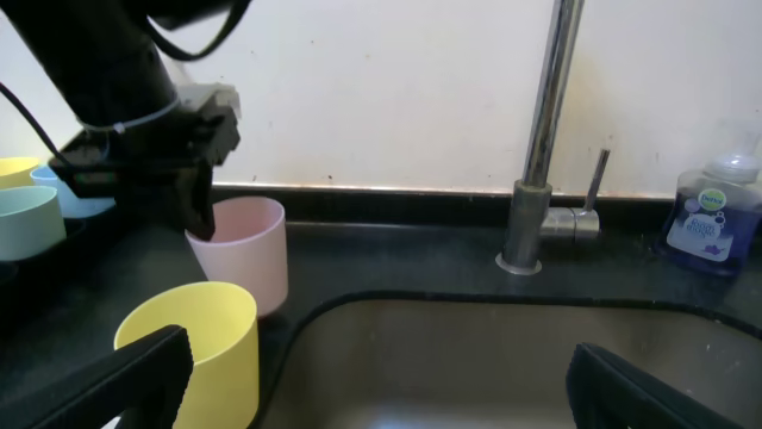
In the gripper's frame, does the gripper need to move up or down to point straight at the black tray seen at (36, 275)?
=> down
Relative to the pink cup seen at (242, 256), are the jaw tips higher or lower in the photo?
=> lower
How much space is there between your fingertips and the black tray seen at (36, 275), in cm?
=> 40.6 centimetres
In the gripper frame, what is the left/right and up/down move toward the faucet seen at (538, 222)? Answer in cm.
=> 15.3 centimetres right, 11.0 centimetres down
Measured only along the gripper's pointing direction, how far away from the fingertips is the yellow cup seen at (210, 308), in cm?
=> 13.0 centimetres
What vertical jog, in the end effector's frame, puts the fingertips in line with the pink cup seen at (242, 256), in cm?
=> 8.4 centimetres down
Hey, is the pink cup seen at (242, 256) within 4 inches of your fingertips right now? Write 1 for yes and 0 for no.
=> 0
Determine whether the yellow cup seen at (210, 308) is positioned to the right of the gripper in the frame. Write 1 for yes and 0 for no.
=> 0
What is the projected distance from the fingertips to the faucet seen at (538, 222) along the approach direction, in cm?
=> 27.2 centimetres
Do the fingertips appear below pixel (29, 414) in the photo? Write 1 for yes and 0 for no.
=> 0
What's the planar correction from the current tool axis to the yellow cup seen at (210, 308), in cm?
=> 11.7 centimetres left, 10.1 centimetres down
